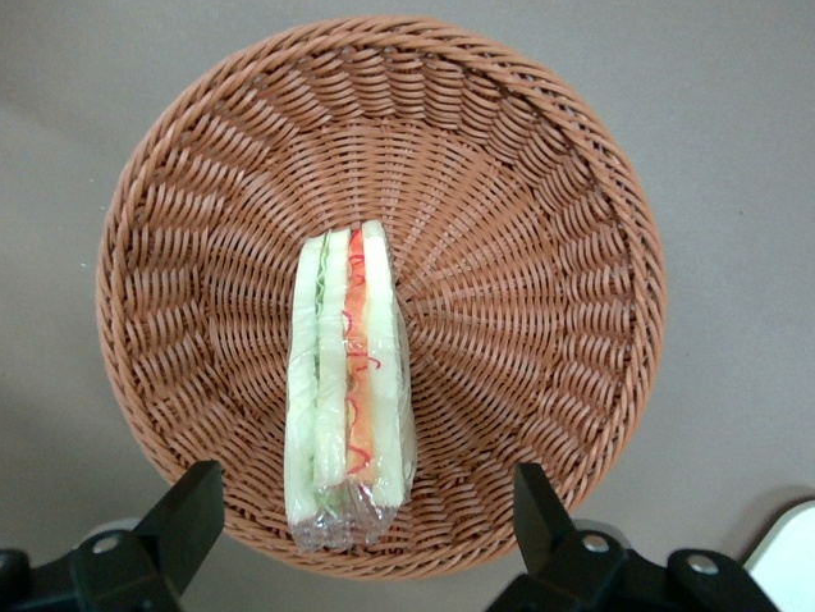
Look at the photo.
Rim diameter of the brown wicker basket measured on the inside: 27.2 centimeters
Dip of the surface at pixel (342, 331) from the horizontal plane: 44 degrees
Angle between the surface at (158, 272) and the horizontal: 58 degrees
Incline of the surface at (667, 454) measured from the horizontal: 0 degrees
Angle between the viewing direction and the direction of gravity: 8 degrees
